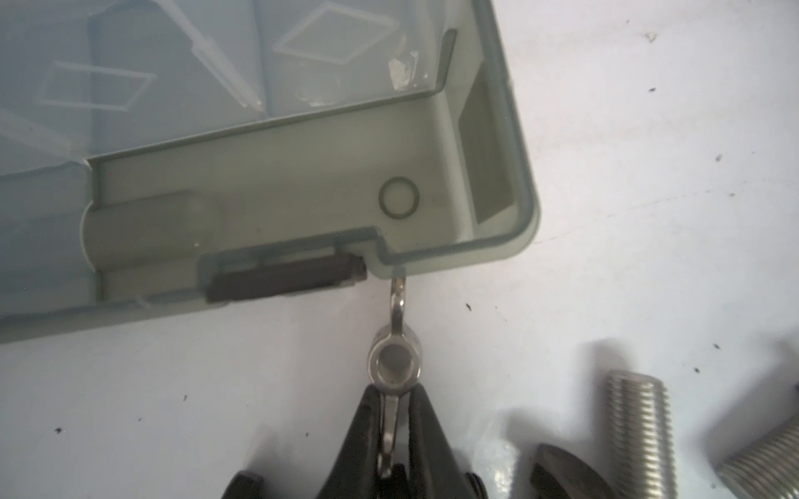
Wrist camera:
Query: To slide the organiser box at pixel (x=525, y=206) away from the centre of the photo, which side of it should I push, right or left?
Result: Left.
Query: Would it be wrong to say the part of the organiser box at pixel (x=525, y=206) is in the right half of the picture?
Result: No.
